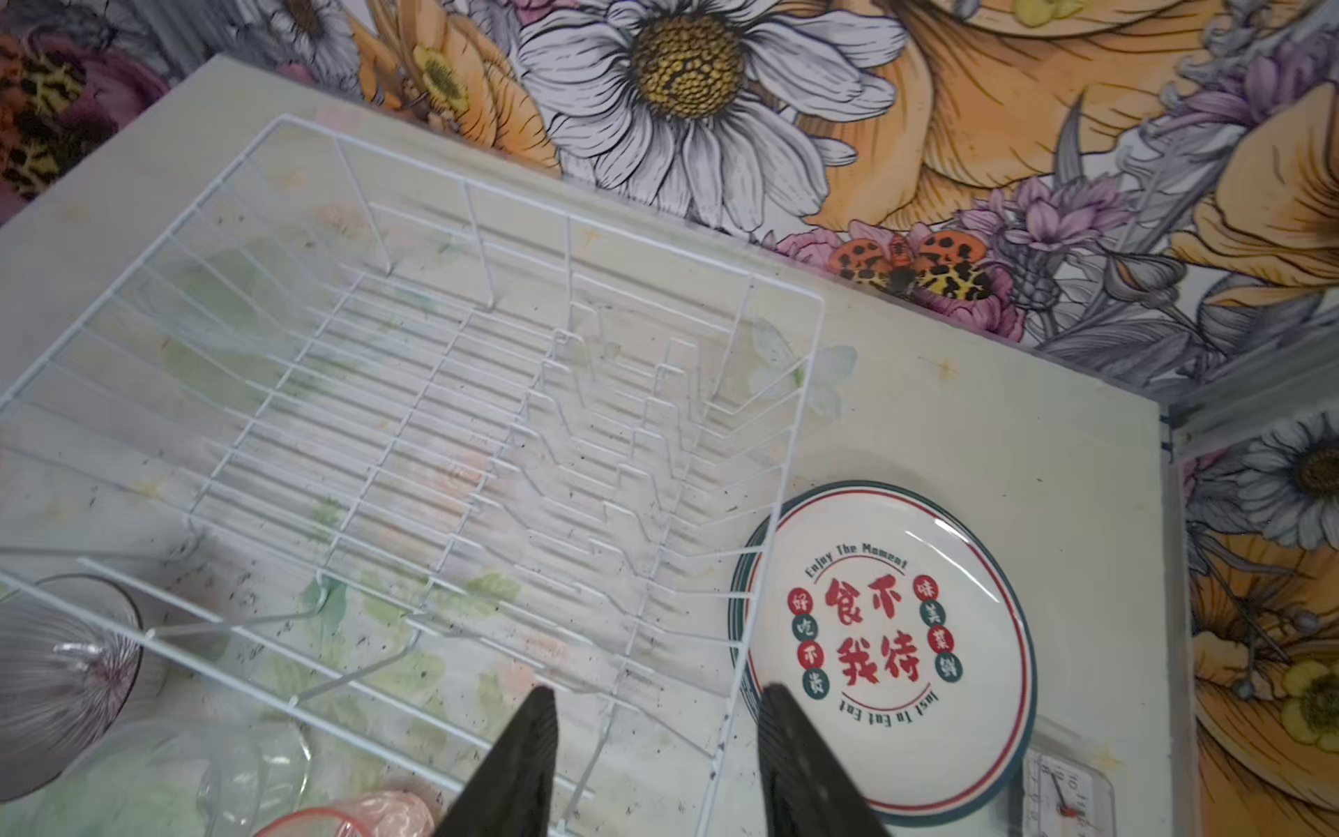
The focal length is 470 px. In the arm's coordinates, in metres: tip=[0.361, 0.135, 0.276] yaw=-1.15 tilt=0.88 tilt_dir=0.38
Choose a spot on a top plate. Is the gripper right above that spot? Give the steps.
Top plate: pixel (895, 640)
Going straight down, the gripper lands at: (636, 675)
Offset right in the image ≈ 0.180 m
Offset up in the image ≈ 0.018 m
Image right, in the arm's axes = (cos(yaw), sin(yaw)) = (cos(-1.15), sin(-1.15)) = (0.408, -0.913)
Image up, in the arm's axes = (-sin(yaw), cos(yaw)) = (0.913, 0.408)
Move = offset right × image right + offset up × image up = 0.180 × (0.408, -0.913) + 0.018 × (0.913, 0.408) = (0.090, -0.157) m
Goal = tip + move = (0.361, 0.135) + (0.090, -0.157) = (0.451, -0.022) m
Length of the move = √(0.090² + (-0.157)²) = 0.181 m
Lined up (within 0.02 m)? 0.181 ≥ 0.02, so no
